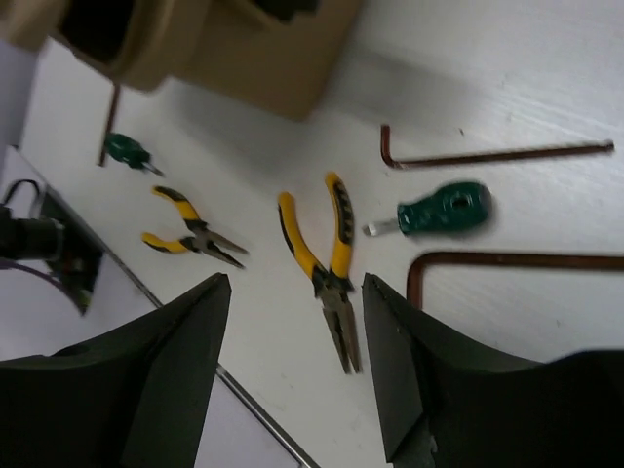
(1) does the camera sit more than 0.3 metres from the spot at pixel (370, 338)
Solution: nope
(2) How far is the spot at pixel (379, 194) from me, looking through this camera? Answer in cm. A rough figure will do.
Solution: about 30 centimetres
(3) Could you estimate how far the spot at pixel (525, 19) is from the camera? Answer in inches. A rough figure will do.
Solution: about 10 inches
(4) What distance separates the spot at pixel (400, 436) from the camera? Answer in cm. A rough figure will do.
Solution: about 9 centimetres
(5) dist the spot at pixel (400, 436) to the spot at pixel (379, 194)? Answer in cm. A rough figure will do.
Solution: about 23 centimetres
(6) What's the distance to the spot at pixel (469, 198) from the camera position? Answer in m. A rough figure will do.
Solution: about 0.24 metres
